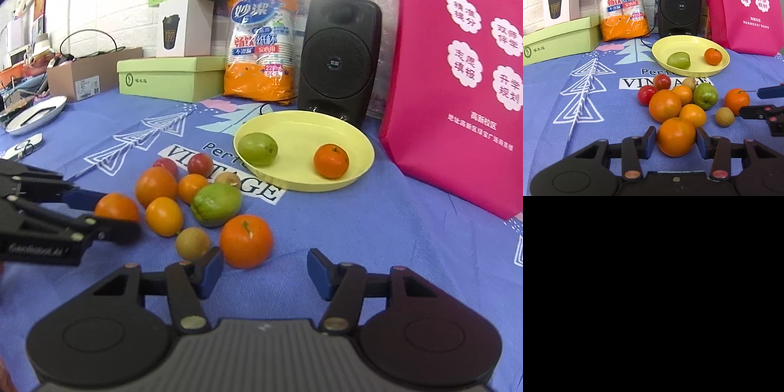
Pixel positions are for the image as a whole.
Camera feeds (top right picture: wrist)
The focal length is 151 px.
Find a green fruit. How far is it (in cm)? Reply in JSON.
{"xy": [679, 60], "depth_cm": 29.3}
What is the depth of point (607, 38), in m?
0.408
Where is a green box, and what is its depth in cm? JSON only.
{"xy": [557, 41], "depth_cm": 30.3}
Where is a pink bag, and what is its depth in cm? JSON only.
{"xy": [745, 7], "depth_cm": 39.5}
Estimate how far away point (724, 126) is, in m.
0.201
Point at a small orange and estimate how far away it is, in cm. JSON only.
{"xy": [713, 56], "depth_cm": 33.6}
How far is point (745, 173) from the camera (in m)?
0.056
